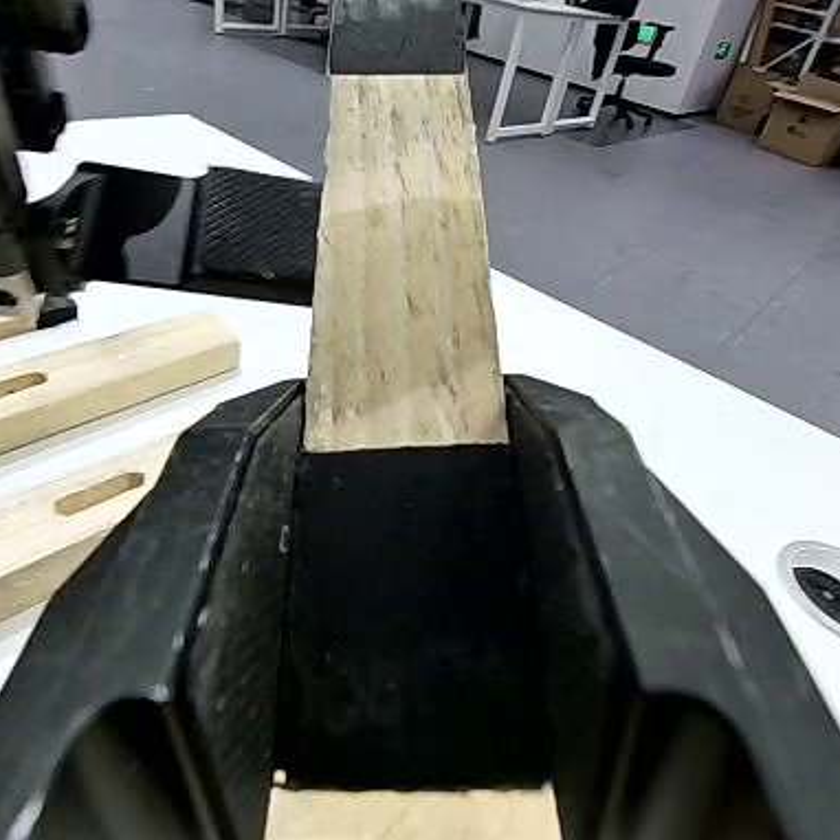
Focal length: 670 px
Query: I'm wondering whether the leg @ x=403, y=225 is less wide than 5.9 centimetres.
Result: yes
